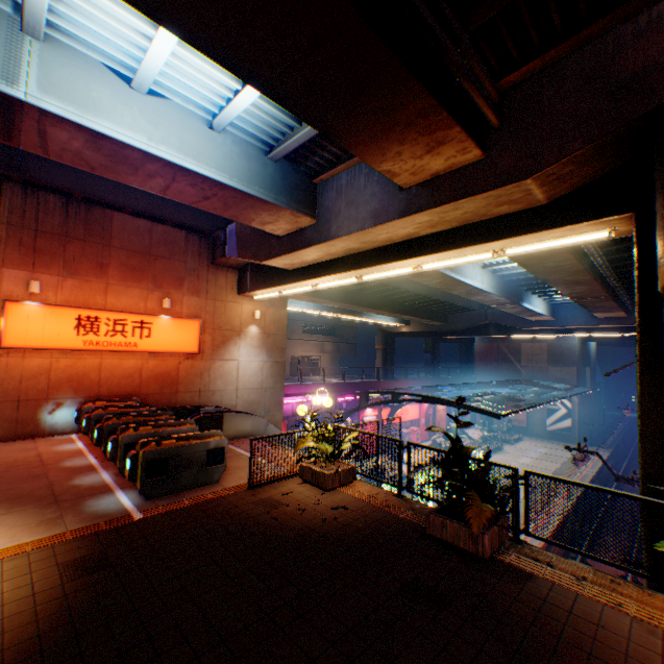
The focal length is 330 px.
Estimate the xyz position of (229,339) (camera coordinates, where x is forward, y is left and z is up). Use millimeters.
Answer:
(17052, 5233, -364)

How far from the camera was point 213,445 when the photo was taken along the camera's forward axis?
820 centimetres

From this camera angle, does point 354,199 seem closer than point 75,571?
No

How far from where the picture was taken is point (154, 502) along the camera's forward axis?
7.02 meters

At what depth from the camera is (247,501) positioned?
7.22 metres

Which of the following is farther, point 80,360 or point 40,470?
point 80,360

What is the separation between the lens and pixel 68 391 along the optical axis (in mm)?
12424

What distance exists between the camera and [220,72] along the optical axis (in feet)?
23.5

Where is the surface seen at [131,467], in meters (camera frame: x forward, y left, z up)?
(7.17, 4.31, -2.91)

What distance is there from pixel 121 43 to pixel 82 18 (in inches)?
24.2

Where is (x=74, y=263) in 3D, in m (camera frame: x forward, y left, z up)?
(12.65, 9.79, 2.62)

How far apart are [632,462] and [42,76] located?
52998 mm

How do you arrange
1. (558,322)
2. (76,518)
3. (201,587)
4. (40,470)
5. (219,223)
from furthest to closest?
(558,322) > (219,223) > (40,470) > (76,518) > (201,587)

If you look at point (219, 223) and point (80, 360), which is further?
point (219, 223)

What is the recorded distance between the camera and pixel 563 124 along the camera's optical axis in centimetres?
620

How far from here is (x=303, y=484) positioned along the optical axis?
832 cm

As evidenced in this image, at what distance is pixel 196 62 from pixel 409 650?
10268 mm

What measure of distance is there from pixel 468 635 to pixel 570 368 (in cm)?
4581

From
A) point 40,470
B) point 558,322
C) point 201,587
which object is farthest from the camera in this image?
point 558,322

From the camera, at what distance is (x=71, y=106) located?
655cm

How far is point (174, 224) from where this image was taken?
15.8m

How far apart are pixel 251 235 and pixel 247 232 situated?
388mm

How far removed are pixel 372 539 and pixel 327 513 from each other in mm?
1221
